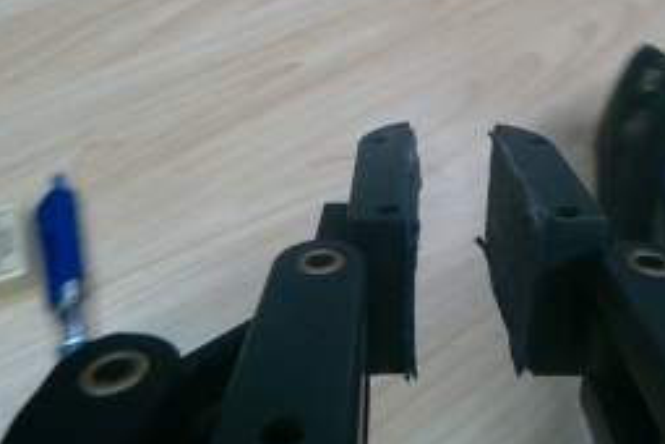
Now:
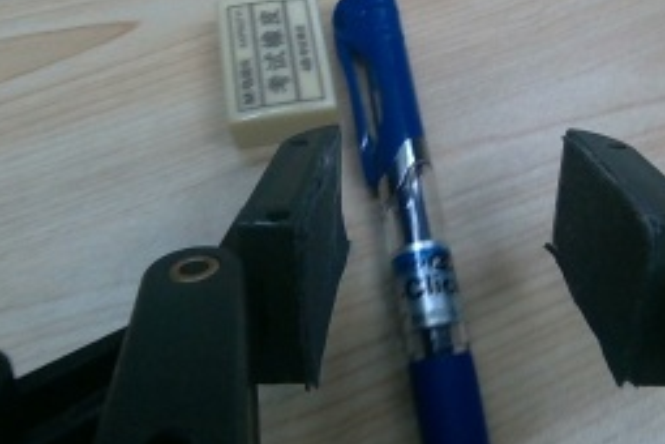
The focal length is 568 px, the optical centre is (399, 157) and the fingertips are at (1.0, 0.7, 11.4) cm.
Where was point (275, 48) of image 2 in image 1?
out of view
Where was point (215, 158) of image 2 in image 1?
out of view
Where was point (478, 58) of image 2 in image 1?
[135, 219]
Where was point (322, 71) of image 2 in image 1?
[17, 253]
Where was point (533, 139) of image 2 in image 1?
[164, 263]
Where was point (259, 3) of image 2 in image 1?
out of view
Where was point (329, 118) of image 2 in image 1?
[25, 280]
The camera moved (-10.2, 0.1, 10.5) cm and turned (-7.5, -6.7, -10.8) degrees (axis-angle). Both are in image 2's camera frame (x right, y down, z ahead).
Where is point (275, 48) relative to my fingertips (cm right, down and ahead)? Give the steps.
In image 1: out of view, so can't triangulate
Depth by eye ~ 12.0 cm
Right of the camera = (x - centre x) * depth / focal length = (275 - 399) * 12.0 / 568 = -2.6 cm
Down from the camera = (y - centre y) * depth / focal length = (48 - 157) * 12.0 / 568 = -2.3 cm
From the fingertips = (right, down, depth) - fingertips = (-2.6, -2.3, 12.0) - (1.0, 0.7, 11.4) = (-3.6, -3.0, 0.6) cm
Between the fingers? no
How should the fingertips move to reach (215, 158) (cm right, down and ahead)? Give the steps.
In image 1: out of view, so can't triangulate
Depth by eye ~ 12.2 cm
Right of the camera = (x - centre x) * depth / focal length = (215 - 399) * 12.2 / 568 = -4.0 cm
Down from the camera = (y - centre y) * depth / focal length = (158 - 157) * 12.2 / 568 = 0.0 cm
From the fingertips = (right, down, depth) - fingertips = (-4.0, 0.0, 12.2) - (1.0, 0.7, 11.4) = (-5.0, -0.7, 0.8) cm
Between the fingers? maybe
